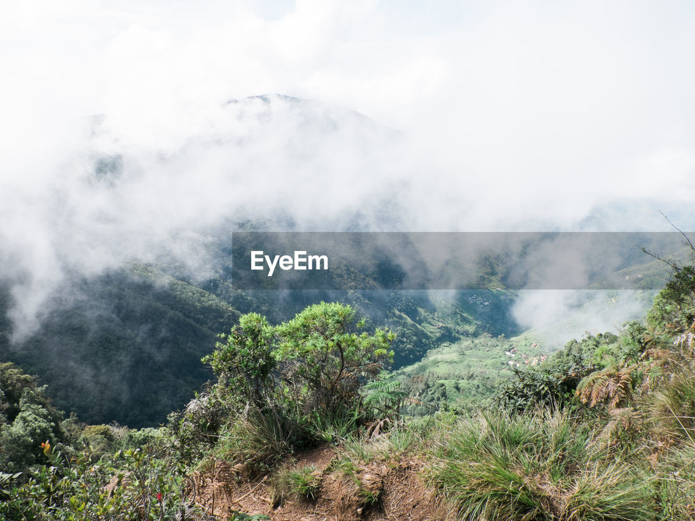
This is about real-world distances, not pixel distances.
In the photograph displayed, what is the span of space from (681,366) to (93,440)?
54310 mm

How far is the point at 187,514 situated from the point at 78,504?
2.44 ft

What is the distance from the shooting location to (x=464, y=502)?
3170 millimetres

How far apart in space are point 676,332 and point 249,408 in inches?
281

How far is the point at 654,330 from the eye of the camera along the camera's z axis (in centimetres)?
811

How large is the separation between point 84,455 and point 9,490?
423 mm

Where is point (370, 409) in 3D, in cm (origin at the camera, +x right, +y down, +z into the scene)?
(32, 211, 566)

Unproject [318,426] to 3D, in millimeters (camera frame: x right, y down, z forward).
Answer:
(-366, 2116, 5108)

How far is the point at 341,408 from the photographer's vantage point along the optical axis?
550cm

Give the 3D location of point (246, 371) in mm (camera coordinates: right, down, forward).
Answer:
(-1402, 1537, 5552)

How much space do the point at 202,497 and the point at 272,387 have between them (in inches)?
66.2

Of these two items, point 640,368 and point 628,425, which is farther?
point 640,368

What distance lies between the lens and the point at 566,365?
6884 mm

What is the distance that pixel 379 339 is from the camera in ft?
18.2

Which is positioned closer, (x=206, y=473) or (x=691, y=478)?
(x=691, y=478)

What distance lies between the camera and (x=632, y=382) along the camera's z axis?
5240 millimetres

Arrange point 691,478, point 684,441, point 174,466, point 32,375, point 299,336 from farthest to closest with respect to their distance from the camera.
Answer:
point 32,375 > point 299,336 > point 174,466 > point 684,441 > point 691,478

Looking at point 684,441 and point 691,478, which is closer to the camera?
point 691,478

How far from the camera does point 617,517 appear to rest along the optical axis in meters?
2.81

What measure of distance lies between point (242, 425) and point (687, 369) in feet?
17.1

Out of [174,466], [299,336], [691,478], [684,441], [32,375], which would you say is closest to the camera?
[691,478]

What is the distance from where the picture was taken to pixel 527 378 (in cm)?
669

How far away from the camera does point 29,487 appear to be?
2.42 meters
